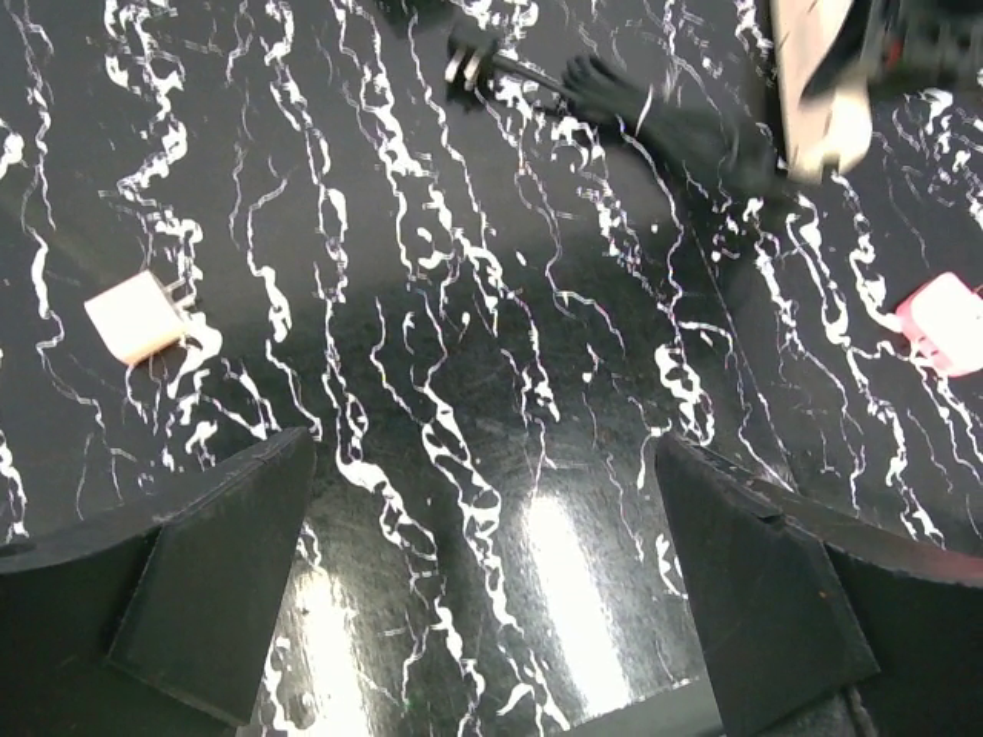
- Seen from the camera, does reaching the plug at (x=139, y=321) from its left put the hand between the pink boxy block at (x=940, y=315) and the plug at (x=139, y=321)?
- No.
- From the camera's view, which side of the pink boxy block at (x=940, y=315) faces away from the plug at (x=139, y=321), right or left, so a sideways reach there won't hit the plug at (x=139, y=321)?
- Right.
